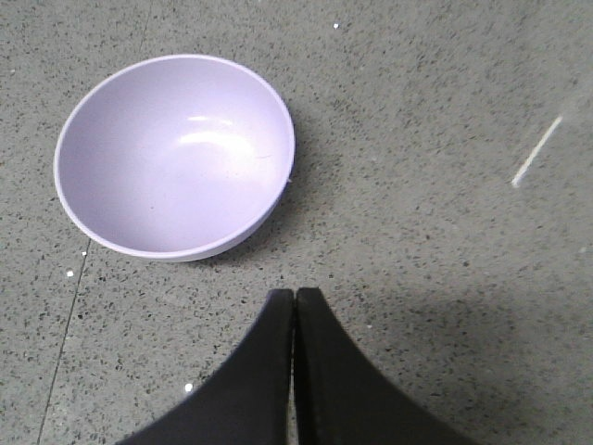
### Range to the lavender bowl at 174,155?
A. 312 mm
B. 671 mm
A

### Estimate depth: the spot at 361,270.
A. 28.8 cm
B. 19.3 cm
A

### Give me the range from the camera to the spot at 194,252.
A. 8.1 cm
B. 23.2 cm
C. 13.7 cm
B

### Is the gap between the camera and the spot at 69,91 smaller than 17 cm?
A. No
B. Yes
A

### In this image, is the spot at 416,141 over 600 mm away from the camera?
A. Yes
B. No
B

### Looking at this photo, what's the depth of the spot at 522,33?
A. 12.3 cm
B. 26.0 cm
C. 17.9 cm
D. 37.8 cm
D

